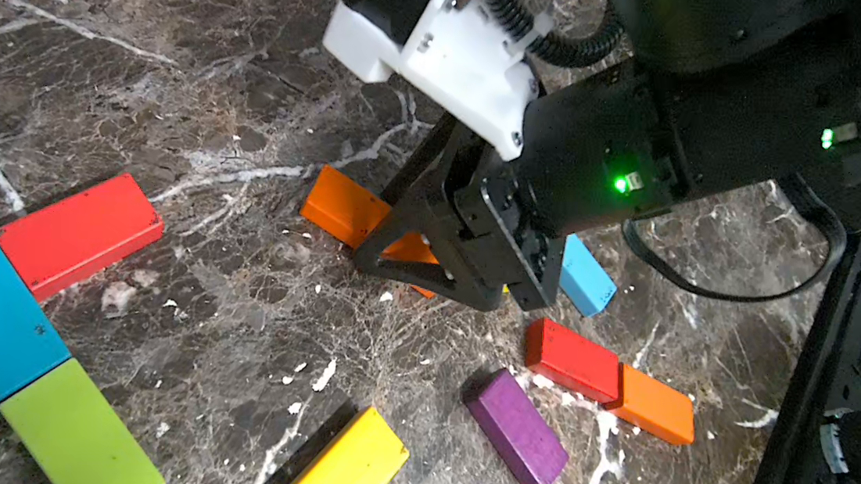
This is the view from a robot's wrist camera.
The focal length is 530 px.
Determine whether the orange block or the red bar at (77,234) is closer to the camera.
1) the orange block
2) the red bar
2
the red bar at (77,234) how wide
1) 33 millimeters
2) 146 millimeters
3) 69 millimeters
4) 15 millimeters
1
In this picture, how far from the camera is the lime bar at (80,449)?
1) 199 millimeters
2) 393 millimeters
1
